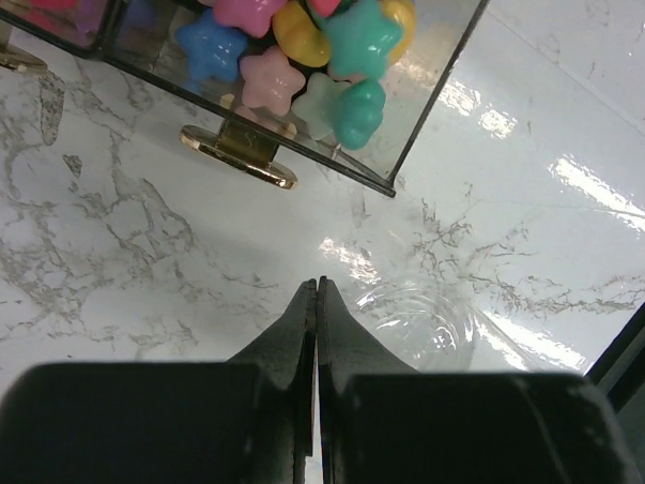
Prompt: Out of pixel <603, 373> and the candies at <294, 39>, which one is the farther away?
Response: Pixel <603, 373> is deeper.

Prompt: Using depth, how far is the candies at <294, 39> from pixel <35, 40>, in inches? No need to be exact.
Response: Just about 4in.

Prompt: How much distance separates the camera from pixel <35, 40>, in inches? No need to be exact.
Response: It's 6in away.

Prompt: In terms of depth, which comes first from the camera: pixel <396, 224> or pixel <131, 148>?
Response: Pixel <131, 148> is closer to the camera.

